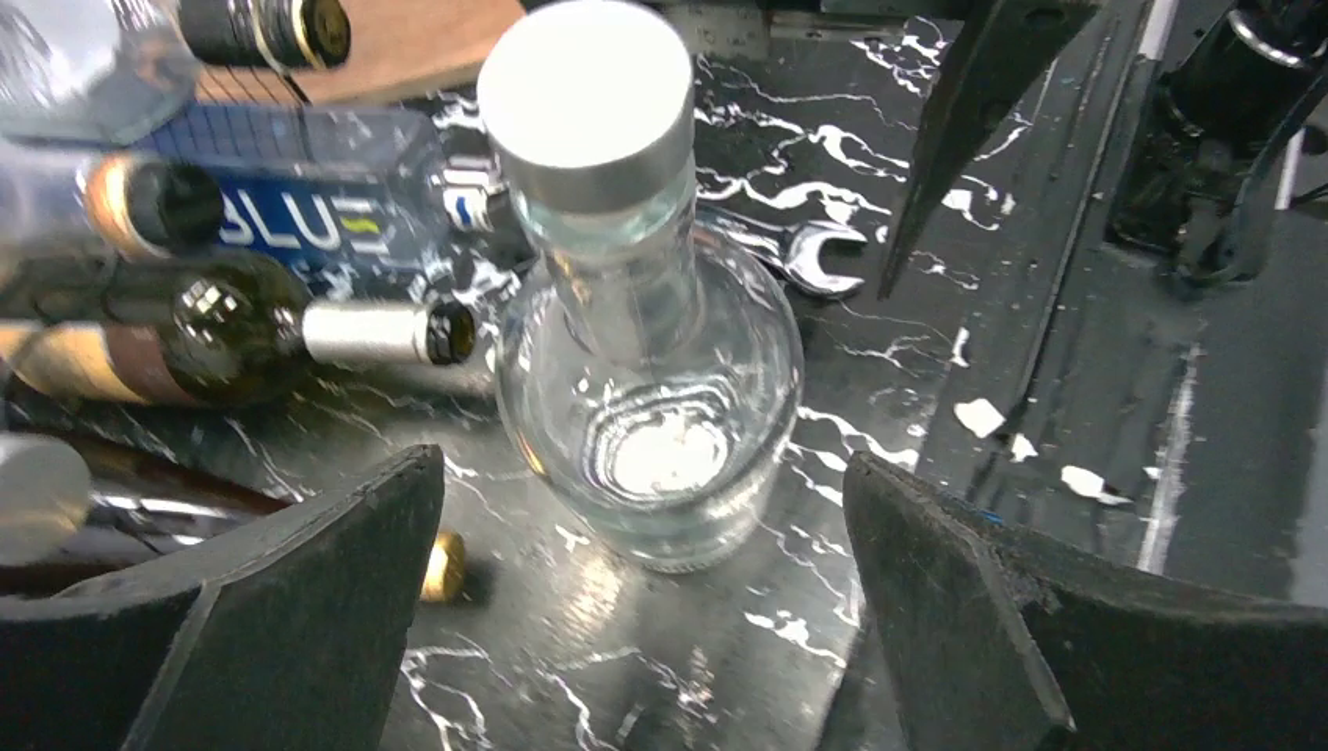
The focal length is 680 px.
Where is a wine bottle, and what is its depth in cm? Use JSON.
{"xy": [191, 332], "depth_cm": 29.0}
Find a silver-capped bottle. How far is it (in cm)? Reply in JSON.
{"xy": [652, 348], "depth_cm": 15.6}
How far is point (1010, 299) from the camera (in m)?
0.345
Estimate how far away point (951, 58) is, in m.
0.180
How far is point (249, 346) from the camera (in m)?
0.296
